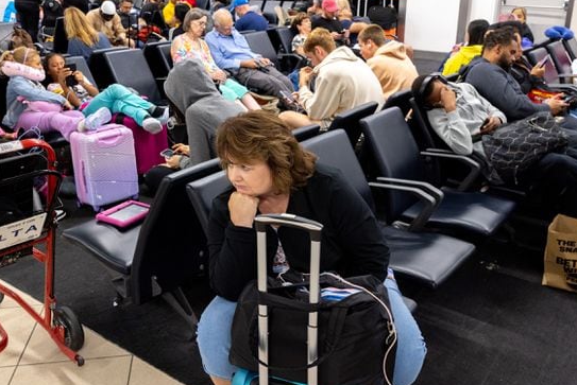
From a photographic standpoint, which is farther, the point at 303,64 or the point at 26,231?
the point at 303,64

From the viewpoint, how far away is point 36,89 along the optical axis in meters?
3.95

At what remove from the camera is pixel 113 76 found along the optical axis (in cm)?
479

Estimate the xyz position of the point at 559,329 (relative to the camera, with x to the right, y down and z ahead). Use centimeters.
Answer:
(122, 62, 258)

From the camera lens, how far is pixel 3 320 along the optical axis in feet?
8.63

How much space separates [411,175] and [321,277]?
147cm

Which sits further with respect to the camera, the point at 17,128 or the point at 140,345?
the point at 17,128

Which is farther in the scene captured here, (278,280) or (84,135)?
(84,135)

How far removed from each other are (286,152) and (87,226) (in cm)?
131

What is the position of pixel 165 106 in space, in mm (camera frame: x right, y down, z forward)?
(-976, -682, 4511)

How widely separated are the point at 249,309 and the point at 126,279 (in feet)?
3.11

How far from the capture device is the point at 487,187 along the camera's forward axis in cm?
328

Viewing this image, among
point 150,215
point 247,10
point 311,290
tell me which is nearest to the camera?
point 311,290

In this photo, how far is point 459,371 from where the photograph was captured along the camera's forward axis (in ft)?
7.50

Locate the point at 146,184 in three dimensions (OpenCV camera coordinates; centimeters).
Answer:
(-98, -6, 394)

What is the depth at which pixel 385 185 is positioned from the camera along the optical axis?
8.68 feet

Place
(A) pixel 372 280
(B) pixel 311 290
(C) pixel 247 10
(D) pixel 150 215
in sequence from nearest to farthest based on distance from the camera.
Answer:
(B) pixel 311 290 < (A) pixel 372 280 < (D) pixel 150 215 < (C) pixel 247 10

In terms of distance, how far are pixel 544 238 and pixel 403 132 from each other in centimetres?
115

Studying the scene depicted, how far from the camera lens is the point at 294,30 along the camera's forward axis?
6.82m

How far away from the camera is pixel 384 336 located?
4.77 ft

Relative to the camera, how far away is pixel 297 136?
93.7 inches

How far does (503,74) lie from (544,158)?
626 mm

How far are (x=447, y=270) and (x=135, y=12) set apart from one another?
7.87m
